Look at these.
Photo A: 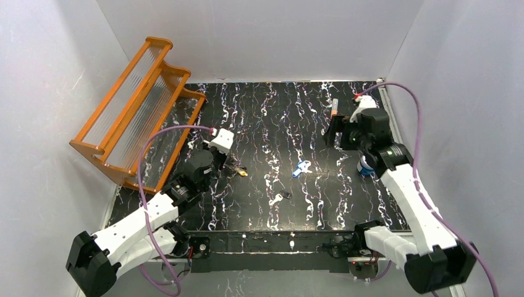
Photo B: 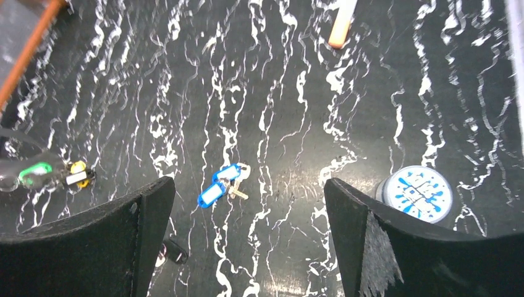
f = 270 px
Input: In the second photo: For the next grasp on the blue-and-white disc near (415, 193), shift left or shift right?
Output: right
